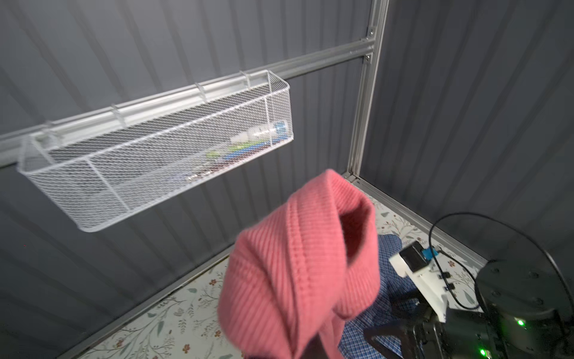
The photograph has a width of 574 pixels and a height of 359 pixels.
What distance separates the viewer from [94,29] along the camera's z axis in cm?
28.9

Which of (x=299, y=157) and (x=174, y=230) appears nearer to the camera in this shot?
(x=174, y=230)

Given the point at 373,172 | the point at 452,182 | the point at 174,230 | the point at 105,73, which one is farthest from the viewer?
the point at 373,172

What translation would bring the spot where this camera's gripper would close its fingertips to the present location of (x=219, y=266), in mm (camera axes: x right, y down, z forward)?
(-206, 198, 525)

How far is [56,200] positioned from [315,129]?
0.597 metres

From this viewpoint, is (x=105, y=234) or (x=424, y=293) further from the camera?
(x=105, y=234)

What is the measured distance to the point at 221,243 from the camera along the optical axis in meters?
0.665

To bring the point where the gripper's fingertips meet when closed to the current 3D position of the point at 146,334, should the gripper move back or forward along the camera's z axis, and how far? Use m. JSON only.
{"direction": "back", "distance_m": 0.025}

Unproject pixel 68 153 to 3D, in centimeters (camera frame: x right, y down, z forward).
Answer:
(-34.6, -3.9, 31.8)

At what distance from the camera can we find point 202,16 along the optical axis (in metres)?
0.352

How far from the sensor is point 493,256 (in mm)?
593

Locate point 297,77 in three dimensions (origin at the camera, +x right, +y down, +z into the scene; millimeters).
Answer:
(27, -251, 531)

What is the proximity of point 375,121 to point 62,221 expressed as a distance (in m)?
0.869

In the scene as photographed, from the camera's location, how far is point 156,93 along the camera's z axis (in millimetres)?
366

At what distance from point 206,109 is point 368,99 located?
55.3 cm

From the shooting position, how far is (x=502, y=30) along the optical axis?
0.404 metres

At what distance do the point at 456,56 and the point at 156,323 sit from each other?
68.5 centimetres

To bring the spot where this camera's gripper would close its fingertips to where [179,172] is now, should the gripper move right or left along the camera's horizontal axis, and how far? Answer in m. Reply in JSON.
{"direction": "left", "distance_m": 0.195}

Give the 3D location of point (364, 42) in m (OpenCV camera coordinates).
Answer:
(0.225, -0.373, 0.585)

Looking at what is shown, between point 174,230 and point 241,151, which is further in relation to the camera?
point 174,230

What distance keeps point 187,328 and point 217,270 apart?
144 mm

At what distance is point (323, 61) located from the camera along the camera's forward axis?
535 millimetres

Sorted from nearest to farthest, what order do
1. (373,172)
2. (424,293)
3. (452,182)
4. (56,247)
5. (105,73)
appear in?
(424,293) → (105,73) → (56,247) → (452,182) → (373,172)

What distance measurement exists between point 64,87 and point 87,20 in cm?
9.6

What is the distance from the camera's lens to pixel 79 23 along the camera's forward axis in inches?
10.94

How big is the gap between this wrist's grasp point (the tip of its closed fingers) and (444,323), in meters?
0.295

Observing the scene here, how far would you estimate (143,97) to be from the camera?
0.355m
